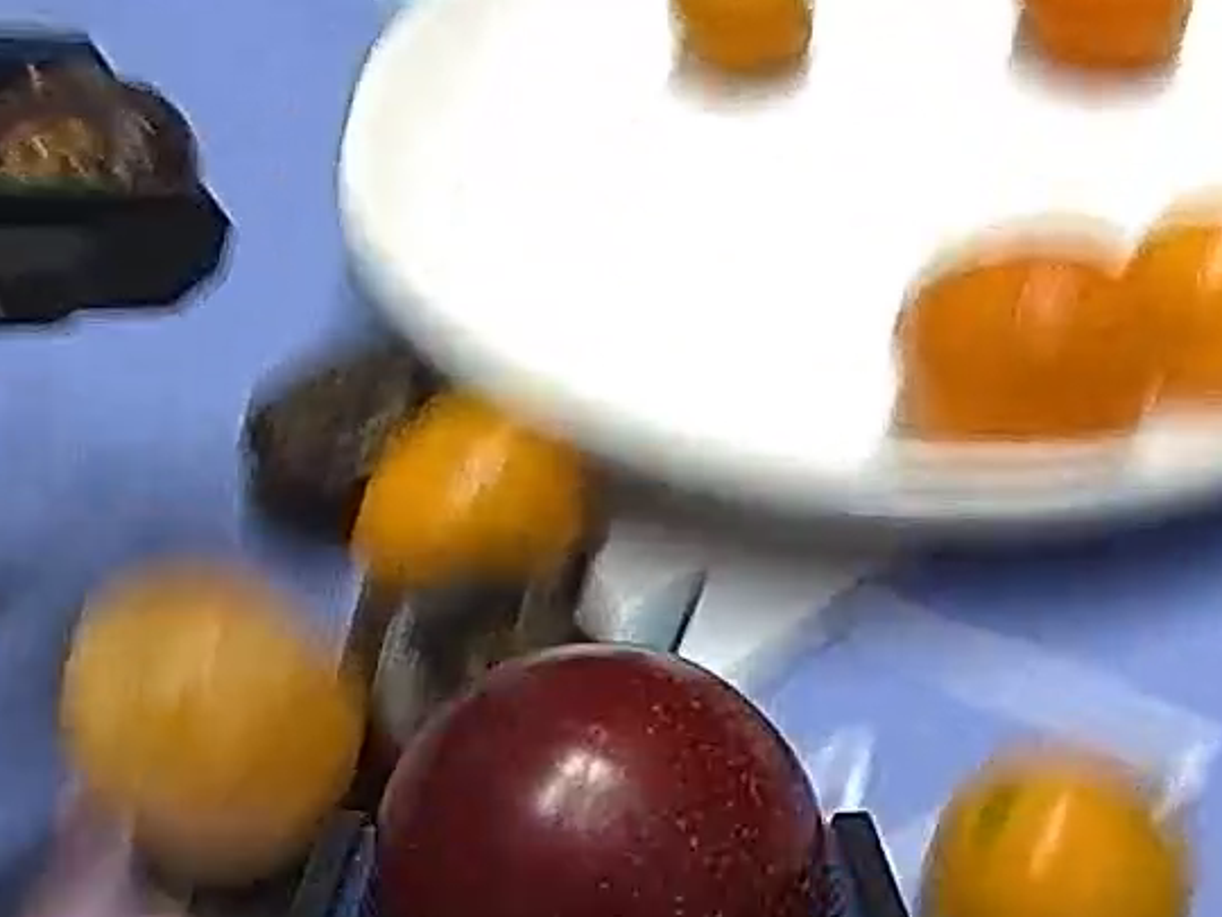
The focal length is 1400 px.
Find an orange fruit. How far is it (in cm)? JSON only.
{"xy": [1053, 875], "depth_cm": 15.8}
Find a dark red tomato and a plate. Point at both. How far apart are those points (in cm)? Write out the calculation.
Dark red tomato: pixel (600, 834), depth ≈ 10.1 cm
Plate: pixel (677, 272), depth ≈ 28.8 cm
Difference in the image plane ≈ 7.4 cm
Depth difference = 28.8 - 10.1 = 18.7 cm
Straight-line distance = √(difference in the image plane² + depth difference²) = √(7.4² + 18.7²) = 20.1 cm
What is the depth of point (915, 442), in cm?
24.3
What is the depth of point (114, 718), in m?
0.165
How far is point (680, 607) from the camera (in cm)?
23.5
